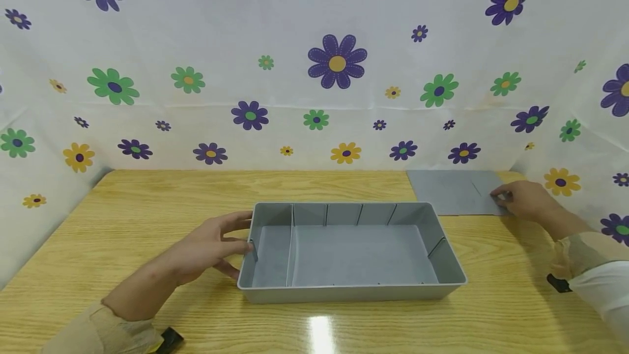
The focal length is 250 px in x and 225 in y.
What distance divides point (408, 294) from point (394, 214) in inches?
5.93

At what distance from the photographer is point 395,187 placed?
579mm

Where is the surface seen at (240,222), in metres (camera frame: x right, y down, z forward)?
(-0.133, 0.080, 0.396)

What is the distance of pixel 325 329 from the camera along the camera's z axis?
355 mm

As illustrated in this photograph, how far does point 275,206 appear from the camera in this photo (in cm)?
43.8

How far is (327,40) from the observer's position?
0.40 metres

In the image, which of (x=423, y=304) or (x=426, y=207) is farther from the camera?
(x=426, y=207)

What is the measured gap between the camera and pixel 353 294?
1.283 ft

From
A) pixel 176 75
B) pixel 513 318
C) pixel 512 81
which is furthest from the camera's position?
pixel 512 81

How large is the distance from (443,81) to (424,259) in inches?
14.36

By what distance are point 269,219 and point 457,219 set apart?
0.38 meters

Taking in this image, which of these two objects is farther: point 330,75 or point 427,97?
point 427,97

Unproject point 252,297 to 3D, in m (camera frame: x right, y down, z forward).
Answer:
(-0.109, 0.201, 0.376)

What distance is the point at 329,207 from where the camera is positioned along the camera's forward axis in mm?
445

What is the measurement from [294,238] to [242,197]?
0.512 ft

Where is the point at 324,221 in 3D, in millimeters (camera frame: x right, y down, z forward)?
(-1, 93, 473)

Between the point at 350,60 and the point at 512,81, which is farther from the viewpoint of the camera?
the point at 512,81

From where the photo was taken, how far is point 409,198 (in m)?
0.56

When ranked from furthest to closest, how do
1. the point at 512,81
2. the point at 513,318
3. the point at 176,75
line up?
the point at 512,81 → the point at 176,75 → the point at 513,318

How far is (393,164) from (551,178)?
333mm

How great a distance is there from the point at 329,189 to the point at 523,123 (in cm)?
43.9

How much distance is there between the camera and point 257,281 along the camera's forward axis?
1.329 feet

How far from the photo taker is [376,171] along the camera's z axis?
2.000ft
